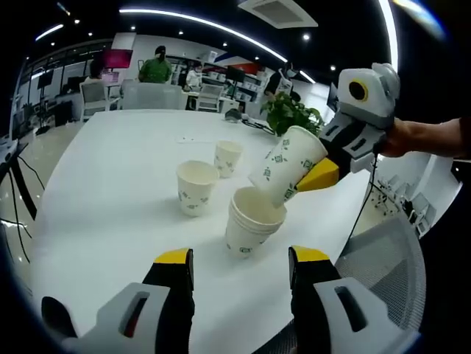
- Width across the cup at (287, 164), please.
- Approximately 48 mm.
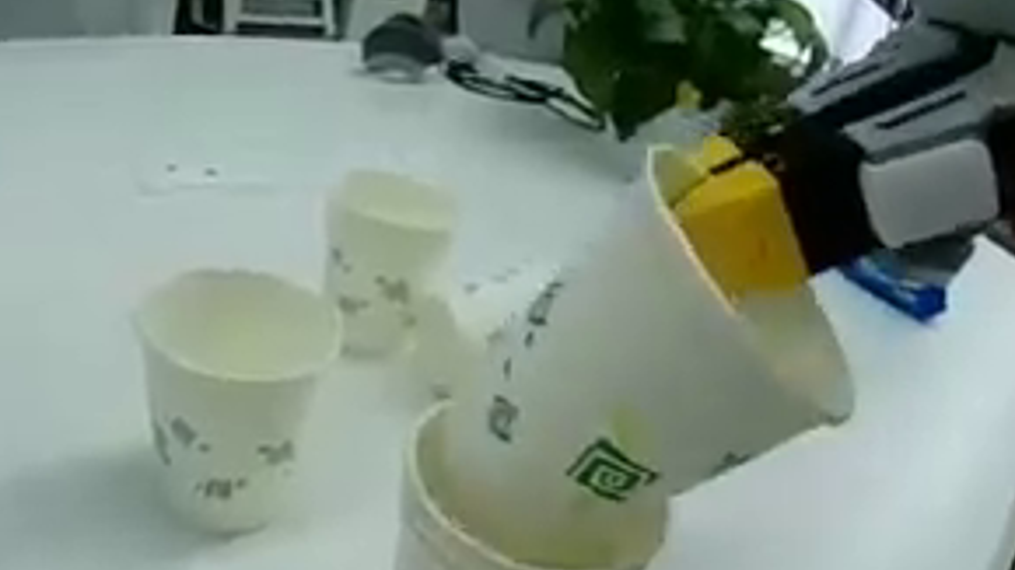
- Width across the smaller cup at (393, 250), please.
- Approximately 63 mm.
